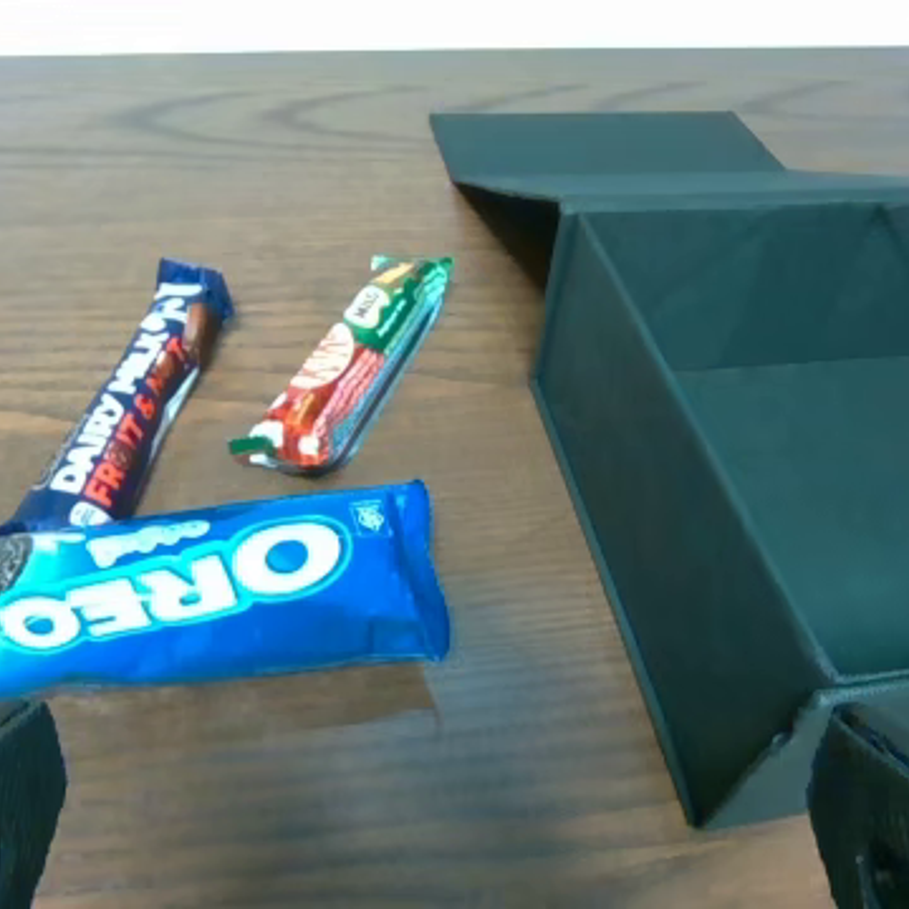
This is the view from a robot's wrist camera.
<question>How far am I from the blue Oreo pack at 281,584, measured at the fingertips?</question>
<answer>132 mm</answer>
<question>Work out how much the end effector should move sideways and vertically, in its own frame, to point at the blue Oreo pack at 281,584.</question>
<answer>left 40 mm and down 56 mm</answer>
